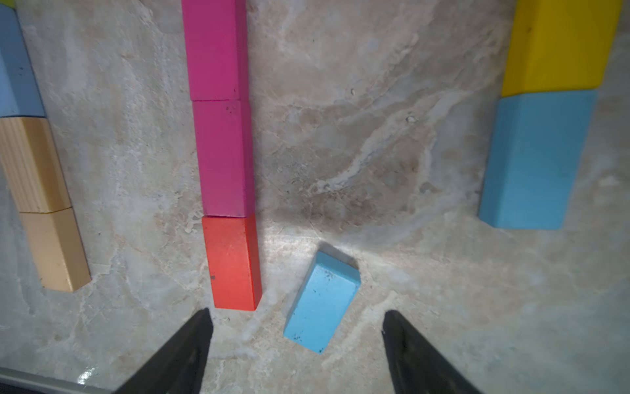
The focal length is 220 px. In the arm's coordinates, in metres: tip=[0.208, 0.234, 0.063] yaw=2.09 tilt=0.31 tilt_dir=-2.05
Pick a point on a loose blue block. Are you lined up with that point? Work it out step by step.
Loose blue block: at (320, 299)
Spot straight below the gripper: (313, 274)
Gap right in the image ≈ 0.004 m
Gap up in the image ≈ -0.016 m
Image right, in the arm's axes = (cos(yaw), sin(yaw)) = (cos(2.09), sin(2.09)) = (-0.496, 0.868)
Image up, in the arm's axes = (-sin(yaw), cos(yaw)) = (-0.868, -0.496)
Move = gap right × image right + gap up × image up = 0.004 × (-0.496, 0.868) + (-0.016) × (-0.868, -0.496) = (0.012, 0.011) m
Target = tip + move = (0.208, 0.234) + (0.012, 0.011) = (0.220, 0.245) m
Distance to move = √(0.012² + 0.011²) = 0.016 m
Lined up (within 0.02 m)? 0.016 < 0.02, so yes
